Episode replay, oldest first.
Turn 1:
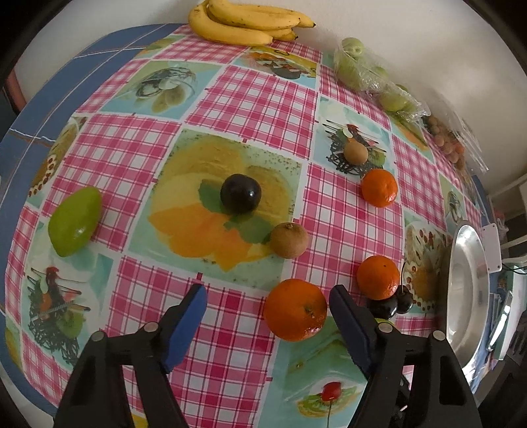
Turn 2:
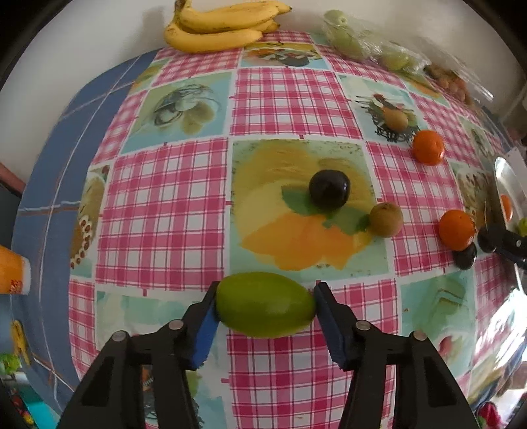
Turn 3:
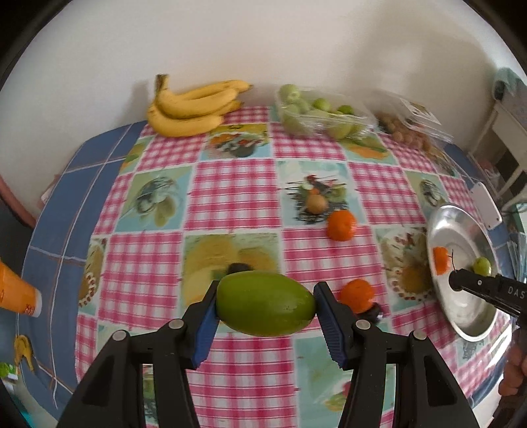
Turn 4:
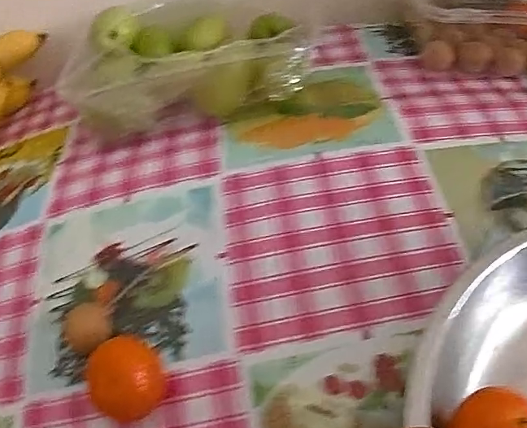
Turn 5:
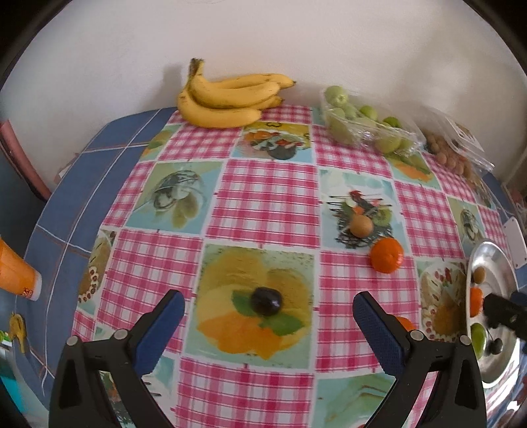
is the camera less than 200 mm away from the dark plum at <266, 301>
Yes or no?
Yes
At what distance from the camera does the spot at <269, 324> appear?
~171 mm
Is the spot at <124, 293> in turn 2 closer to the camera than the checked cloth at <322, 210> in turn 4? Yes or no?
Yes
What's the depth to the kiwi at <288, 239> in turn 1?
~130 mm
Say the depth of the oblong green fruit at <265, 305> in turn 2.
~94 mm
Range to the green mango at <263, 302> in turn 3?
~92 mm
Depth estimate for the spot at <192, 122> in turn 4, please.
~356 mm
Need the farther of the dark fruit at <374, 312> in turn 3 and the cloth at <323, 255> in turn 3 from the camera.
The cloth
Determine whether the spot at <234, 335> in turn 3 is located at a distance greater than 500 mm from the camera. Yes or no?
No
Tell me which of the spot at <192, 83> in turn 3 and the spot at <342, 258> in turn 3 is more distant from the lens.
The spot at <192, 83> in turn 3
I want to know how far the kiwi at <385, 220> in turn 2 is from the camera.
~117 mm
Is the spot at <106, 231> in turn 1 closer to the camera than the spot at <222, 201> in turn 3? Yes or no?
Yes
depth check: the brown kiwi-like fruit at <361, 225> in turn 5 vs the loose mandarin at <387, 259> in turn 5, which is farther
The brown kiwi-like fruit
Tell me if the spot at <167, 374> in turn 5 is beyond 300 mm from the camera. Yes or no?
No
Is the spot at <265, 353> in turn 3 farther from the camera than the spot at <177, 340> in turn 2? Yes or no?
Yes
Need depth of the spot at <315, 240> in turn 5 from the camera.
~212 mm
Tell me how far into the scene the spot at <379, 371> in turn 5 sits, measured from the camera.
~141 mm
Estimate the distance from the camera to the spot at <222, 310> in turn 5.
~176 mm
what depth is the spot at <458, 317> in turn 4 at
~192 mm
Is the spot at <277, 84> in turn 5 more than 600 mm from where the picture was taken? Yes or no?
No
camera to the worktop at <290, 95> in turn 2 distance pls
~175 mm
